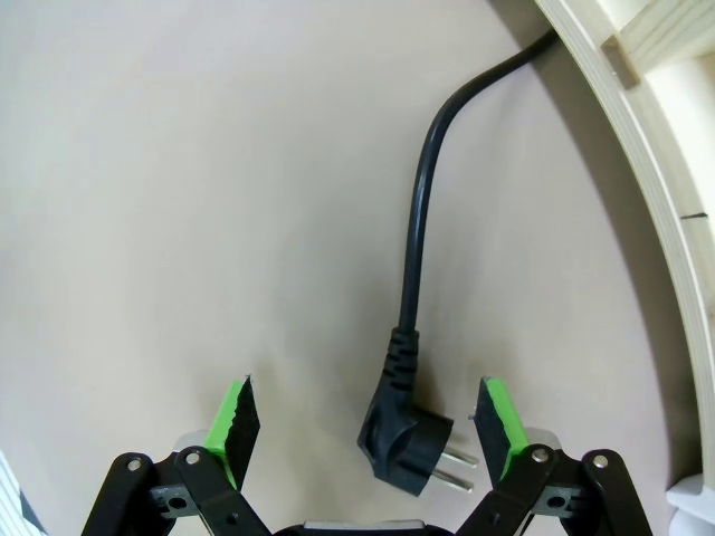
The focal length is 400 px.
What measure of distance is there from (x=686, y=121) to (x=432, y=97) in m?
0.112

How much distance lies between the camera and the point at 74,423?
182 millimetres

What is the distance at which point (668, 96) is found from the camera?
10.1 centimetres

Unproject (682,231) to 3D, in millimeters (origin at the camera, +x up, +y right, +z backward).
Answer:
(18, 122, -117)

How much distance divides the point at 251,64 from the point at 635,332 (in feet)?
0.770

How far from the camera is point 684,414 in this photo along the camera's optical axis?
0.169 m

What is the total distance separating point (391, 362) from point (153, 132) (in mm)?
160

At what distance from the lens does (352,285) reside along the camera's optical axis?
17.6 centimetres

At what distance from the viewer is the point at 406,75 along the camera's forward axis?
0.566ft

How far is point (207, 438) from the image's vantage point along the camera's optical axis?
0.104m

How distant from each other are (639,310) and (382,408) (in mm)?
138

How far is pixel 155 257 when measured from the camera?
0.179m

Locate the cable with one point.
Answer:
[416, 235]

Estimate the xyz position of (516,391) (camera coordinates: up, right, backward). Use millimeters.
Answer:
(-53, 74, -173)

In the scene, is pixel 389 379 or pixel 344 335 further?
pixel 344 335

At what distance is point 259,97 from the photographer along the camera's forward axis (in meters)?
0.176
